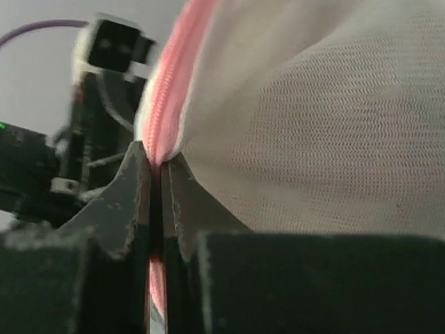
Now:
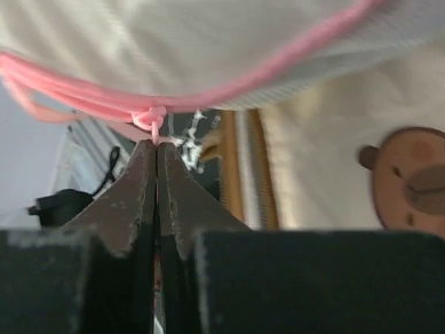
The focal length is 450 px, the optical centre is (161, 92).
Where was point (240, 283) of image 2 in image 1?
on the gripper
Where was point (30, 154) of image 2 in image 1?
hidden
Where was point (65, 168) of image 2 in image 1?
out of view
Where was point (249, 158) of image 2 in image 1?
out of view
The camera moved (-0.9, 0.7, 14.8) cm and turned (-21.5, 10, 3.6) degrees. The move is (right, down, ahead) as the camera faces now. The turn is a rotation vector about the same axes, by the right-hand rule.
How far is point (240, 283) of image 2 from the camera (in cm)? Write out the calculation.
In image 1: it moves with the camera, so can't triangulate
Depth by eye ~ 3.2 cm
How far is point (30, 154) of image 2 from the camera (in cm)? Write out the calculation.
In image 1: hidden, so can't triangulate
Depth by eye ~ 79.0 cm
